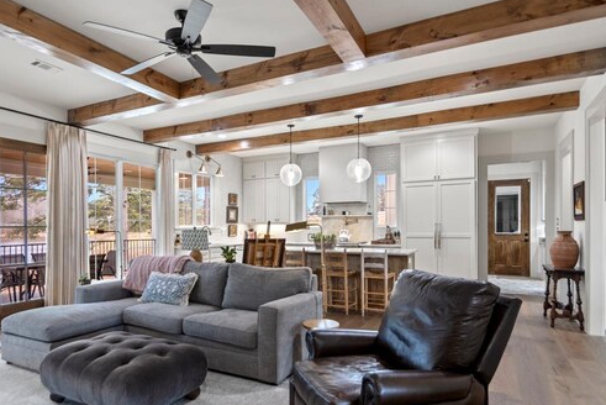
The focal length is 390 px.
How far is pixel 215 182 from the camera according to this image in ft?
27.5

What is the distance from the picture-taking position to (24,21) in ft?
9.11

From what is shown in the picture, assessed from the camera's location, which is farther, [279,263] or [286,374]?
[279,263]

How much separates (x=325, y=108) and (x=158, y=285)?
2.94 m

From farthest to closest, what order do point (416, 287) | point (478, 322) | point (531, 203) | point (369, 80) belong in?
point (531, 203)
point (369, 80)
point (416, 287)
point (478, 322)

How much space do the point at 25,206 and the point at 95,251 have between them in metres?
1.43

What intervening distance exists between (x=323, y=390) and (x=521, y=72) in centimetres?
368

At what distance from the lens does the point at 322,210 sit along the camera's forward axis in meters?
8.23

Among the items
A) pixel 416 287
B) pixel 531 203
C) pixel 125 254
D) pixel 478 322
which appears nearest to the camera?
pixel 478 322

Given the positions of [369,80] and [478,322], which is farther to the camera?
[369,80]

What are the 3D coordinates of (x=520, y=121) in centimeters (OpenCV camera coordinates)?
(331, -124, 640)

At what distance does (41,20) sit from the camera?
291 centimetres

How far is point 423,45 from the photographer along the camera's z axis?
10.5ft

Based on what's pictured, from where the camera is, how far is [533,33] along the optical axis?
3509 millimetres

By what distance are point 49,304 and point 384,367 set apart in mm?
4432

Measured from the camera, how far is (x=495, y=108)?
5.51 metres

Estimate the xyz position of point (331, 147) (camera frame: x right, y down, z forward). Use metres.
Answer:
(0.53, -1.08, 7.87)

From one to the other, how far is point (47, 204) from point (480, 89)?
5309 millimetres

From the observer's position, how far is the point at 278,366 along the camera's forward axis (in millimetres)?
2915

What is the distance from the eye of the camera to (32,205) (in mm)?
4769

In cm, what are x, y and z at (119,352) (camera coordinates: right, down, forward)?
(-121, 99, 247)

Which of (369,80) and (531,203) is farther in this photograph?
(531,203)

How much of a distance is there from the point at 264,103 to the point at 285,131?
1630 mm
